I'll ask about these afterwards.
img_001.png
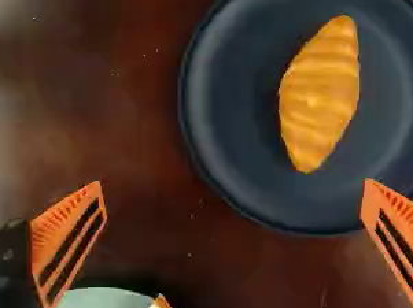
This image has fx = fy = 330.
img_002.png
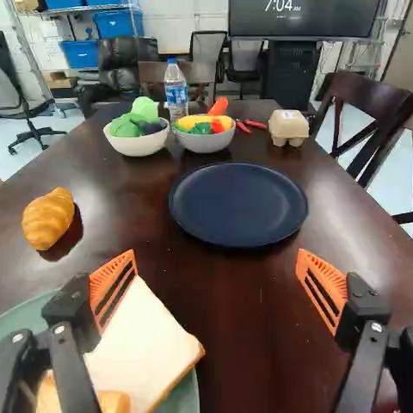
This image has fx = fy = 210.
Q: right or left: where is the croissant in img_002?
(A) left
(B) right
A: A
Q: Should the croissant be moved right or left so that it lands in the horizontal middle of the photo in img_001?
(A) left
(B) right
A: A
